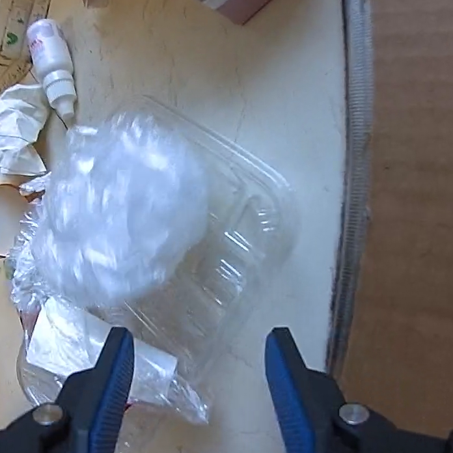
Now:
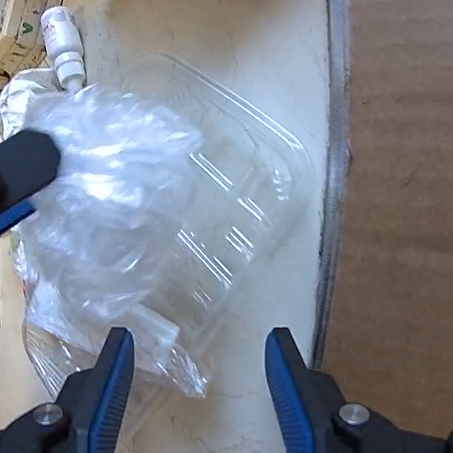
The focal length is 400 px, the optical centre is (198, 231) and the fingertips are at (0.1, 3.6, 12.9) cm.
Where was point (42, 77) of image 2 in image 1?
[30, 95]
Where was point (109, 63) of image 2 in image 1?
[102, 85]
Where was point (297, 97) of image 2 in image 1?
[311, 145]
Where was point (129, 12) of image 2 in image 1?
[123, 30]
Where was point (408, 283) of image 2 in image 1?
[418, 349]
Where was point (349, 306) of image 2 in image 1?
[361, 368]
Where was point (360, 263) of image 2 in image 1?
[373, 329]
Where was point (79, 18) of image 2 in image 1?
[67, 31]
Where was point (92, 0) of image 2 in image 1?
[82, 13]
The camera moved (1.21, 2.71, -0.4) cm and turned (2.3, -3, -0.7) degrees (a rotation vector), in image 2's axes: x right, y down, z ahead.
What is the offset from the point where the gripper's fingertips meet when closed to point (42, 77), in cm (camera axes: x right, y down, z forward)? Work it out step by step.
In image 1: (30, 95)
Lens distortion: too large to triangulate
Estimated depth ~ 23.2 cm
Right of the camera ~ -10.2 cm
Down from the camera ~ -10.1 cm
From the fingertips = (right, down, depth) - fingertips = (-10.2, -10.1, 23.2) - (0.1, 3.6, 12.9) = (-10.3, -13.7, 10.3) cm
Would closing now pinch that exact spot? no
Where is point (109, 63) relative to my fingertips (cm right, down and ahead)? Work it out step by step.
In image 1: (102, 85)
Lens distortion: too large to triangulate
Estimated depth ~ 22.7 cm
Right of the camera ~ -5.5 cm
Down from the camera ~ -10.4 cm
From the fingertips = (right, down, depth) - fingertips = (-5.5, -10.4, 22.7) - (0.1, 3.6, 12.9) = (-5.6, -14.0, 9.8) cm
Would closing now pinch that exact spot? no
